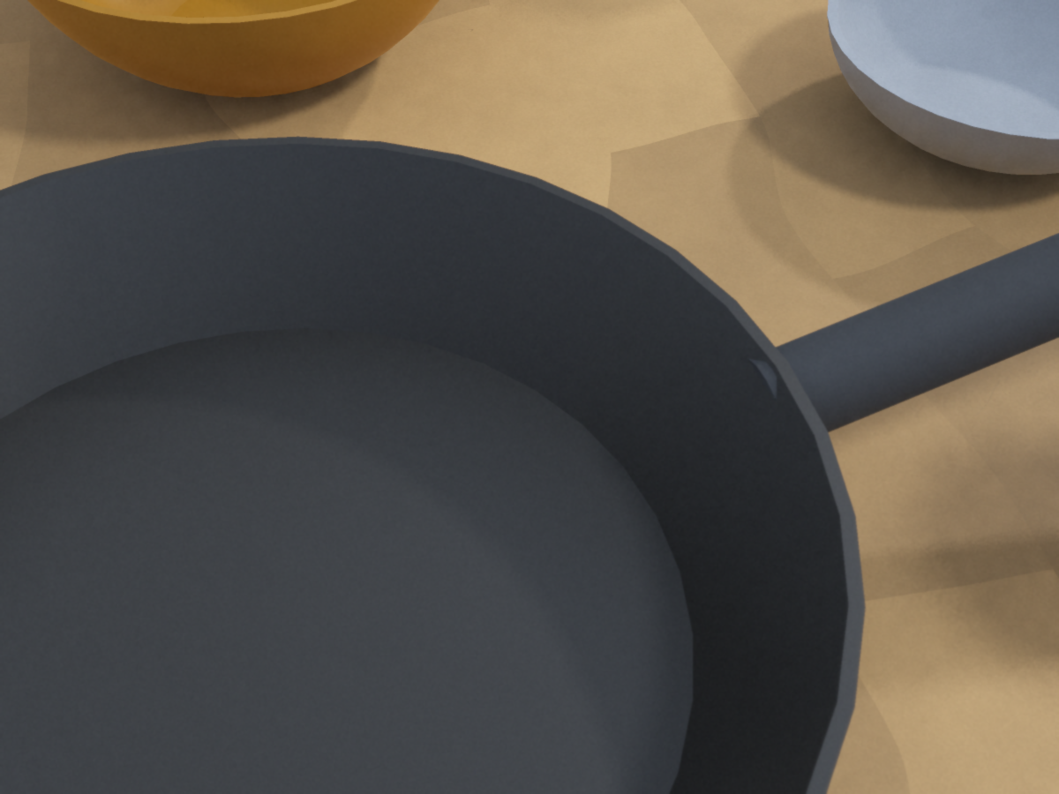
Seen from the camera, point (100,146) lies at a depth of 0.402 metres.
From where the picture was taken, point (792,786) is about 0.217 metres away.
Measured in 3D, the distance from point (617,493) to point (186,606) is 0.100 metres.
Looking through the camera, point (617,493) is about 0.306 metres away.
The actual distance between point (368,1) and point (104,737) is close to 0.211 metres.
